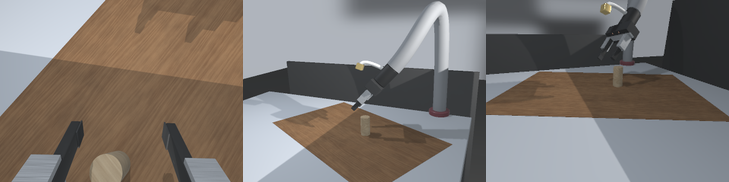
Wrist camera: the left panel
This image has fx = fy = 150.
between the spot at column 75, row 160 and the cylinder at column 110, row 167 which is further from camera the spot at column 75, row 160
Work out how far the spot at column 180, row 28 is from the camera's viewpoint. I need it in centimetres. around 27.5 centimetres
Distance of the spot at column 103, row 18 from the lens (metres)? around 0.314 metres
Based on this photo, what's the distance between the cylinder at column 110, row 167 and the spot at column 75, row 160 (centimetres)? around 10.0 centimetres
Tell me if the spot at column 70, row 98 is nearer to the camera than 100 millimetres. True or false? false
